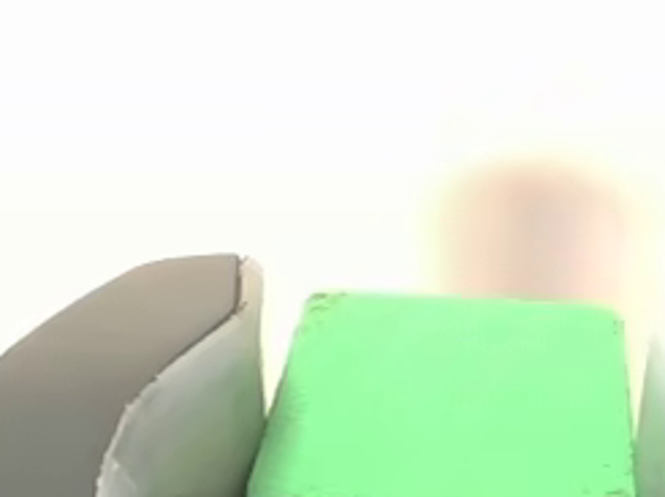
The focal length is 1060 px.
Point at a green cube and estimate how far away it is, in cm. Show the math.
Location: (443, 471)
Edge pixels: (249, 494), (632, 478)
Size in pixels = √((632 - 249)² + (494 - 478)²) = 383 px
Real size ≈ 3.8 cm
Depth = focal length × real size / size in pixels = 1060 × 3.8 / 383 = 10.5 cm
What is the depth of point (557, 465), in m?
0.106
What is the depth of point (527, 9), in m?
0.271
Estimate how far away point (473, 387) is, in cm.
11.6
